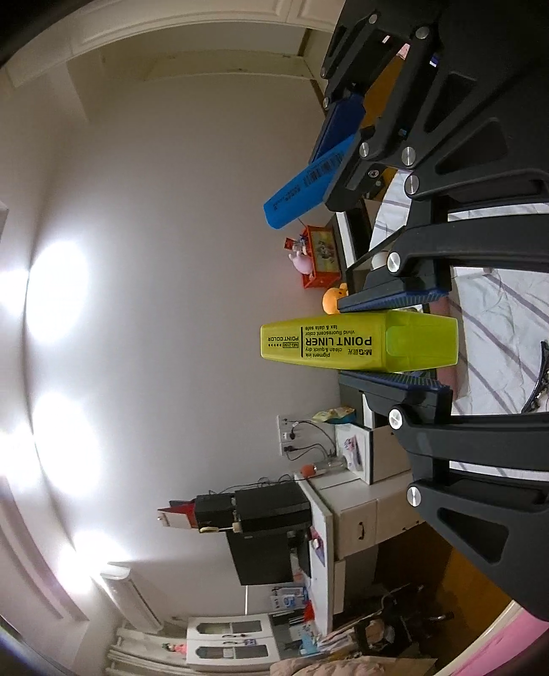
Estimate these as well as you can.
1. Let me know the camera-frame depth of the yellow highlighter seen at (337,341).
~0.11 metres.
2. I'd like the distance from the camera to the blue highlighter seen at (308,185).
~0.12 metres.
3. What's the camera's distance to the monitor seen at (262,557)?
~1.18 metres.
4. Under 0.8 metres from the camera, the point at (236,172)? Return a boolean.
False
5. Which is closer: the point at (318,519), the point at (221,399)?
The point at (318,519).
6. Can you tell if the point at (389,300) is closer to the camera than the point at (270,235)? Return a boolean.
True
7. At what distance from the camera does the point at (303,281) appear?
~1.54 metres.
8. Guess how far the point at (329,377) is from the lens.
~1.52 metres.
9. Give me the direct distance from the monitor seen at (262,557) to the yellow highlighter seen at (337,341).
~1.67 metres.
